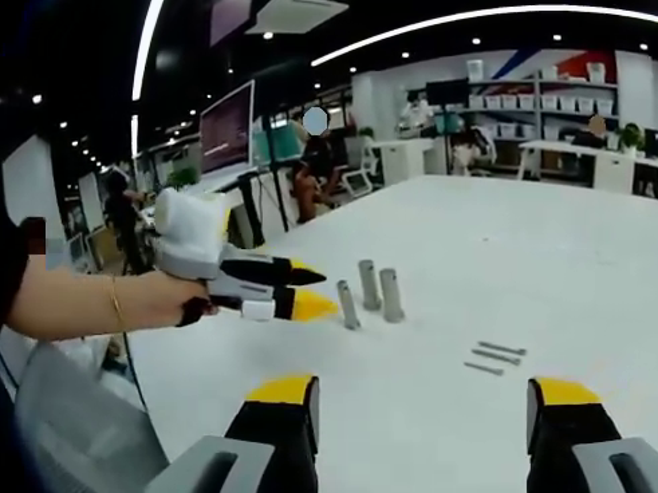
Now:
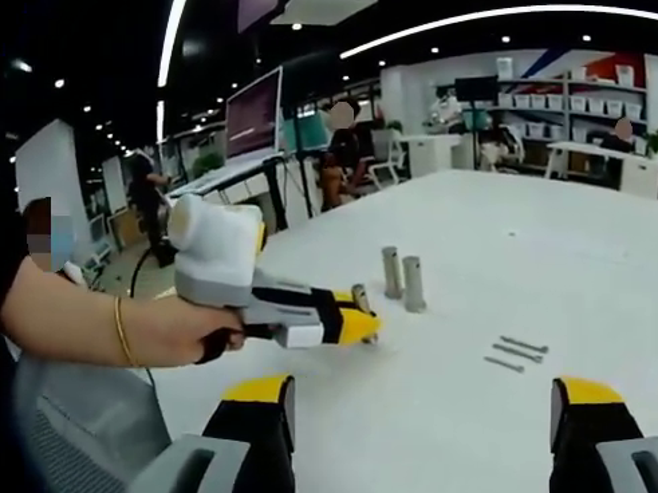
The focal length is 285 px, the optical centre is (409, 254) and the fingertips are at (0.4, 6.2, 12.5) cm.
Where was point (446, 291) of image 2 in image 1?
[422, 297]
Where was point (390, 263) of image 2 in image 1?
[367, 276]
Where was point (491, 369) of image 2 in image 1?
[470, 374]
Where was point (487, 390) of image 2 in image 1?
[467, 394]
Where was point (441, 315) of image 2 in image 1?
[419, 323]
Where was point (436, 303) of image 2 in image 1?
[412, 311]
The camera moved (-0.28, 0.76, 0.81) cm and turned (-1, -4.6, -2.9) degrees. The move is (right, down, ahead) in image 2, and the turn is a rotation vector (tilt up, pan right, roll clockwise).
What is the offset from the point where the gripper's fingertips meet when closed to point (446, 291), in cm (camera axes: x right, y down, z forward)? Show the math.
Same point in image 1: (422, 297)
Lens distortion: small
Without the rotation = (422, 297) rotated by (1, 4.6, 2.9) degrees = (443, 293)
Shift in x = 443 - 446 = -3 px, too small to triangulate
Depth by eye ≈ 36.4 cm
Right of the camera ≈ 4.9 cm
Down from the camera ≈ 4.7 cm
From the fingertips = (right, down, depth) - fingertips = (4.9, 4.7, 36.4) - (0.4, 6.2, 12.5) = (4.5, -1.5, 23.9) cm
Between the fingers? no
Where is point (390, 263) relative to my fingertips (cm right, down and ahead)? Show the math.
Same point in image 1: (367, 276)
Lens distortion: small
Without the rotation = (367, 276) rotated by (1, 4.6, 2.9) degrees = (389, 269)
Shift in y = 269 - 263 = 6 px, too small to triangulate
Depth by eye ≈ 34.1 cm
Right of the camera = (x - centre x) * depth / focal length = (390 - 409) * 34.1 / 285 = -2.3 cm
Down from the camera = (y - centre y) * depth / focal length = (263 - 254) * 34.1 / 285 = 1.1 cm
From the fingertips = (right, down, depth) - fingertips = (-2.3, 1.1, 34.1) - (0.4, 6.2, 12.5) = (-2.7, -5.1, 21.6) cm
Between the fingers? no
